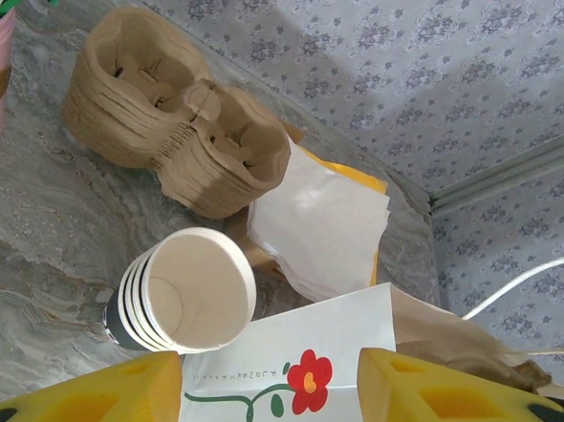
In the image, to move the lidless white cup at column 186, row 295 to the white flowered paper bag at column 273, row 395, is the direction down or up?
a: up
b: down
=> b
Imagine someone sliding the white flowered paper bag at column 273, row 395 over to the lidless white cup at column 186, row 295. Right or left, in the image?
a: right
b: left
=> b
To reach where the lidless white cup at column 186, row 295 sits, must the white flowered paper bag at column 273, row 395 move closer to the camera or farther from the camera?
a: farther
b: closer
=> a
